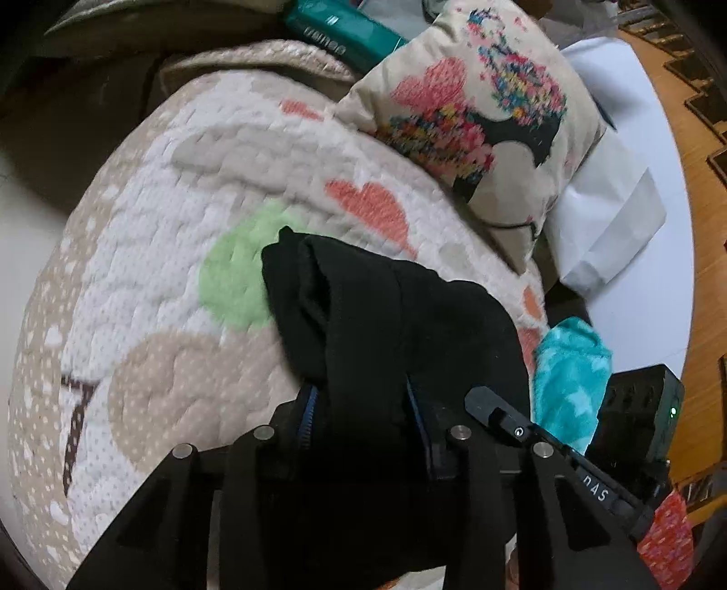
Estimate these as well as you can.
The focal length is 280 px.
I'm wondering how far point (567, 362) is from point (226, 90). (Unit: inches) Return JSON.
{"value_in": 21.5}
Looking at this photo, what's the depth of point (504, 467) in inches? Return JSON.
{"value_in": 2.5}
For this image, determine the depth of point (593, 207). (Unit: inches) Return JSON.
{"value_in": 15.1}
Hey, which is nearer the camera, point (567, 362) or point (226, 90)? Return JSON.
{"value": "point (226, 90)"}
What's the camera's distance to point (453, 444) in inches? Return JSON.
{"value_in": 2.8}
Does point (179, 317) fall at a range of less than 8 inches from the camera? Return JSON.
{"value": true}
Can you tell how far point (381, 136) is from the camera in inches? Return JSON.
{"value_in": 10.9}
